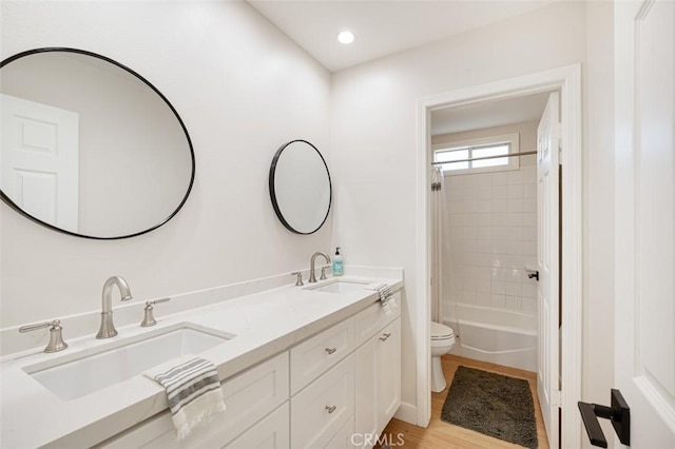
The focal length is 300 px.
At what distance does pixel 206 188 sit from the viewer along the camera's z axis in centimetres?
147

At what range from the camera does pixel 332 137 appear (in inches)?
94.6

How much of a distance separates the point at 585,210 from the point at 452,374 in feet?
5.98

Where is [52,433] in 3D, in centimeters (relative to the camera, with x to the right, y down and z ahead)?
(-53, 39, 55)

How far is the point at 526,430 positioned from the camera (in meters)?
1.91

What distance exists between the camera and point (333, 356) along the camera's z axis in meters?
1.34

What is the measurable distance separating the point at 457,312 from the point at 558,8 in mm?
2815

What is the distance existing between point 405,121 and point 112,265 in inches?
73.3

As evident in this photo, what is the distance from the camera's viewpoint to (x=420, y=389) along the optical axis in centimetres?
202

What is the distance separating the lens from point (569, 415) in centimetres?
161

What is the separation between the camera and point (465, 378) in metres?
2.58

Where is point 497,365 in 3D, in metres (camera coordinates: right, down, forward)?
(1.52, 1.34, 2.84)

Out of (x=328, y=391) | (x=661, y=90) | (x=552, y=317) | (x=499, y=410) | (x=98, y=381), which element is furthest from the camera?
(x=499, y=410)

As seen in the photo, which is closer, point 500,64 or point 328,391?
point 328,391

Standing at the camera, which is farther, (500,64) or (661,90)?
(500,64)

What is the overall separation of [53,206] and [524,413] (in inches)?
113

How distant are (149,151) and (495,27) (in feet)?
6.72

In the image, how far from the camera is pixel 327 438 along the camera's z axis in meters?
1.29

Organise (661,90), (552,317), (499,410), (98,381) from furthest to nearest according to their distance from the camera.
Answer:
(499,410) → (552,317) → (98,381) → (661,90)

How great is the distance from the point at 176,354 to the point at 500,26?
2437 mm

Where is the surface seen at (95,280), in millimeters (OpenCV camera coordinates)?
(-873, 204, 1074)

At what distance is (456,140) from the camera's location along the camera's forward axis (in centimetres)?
362

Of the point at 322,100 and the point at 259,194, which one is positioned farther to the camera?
the point at 322,100
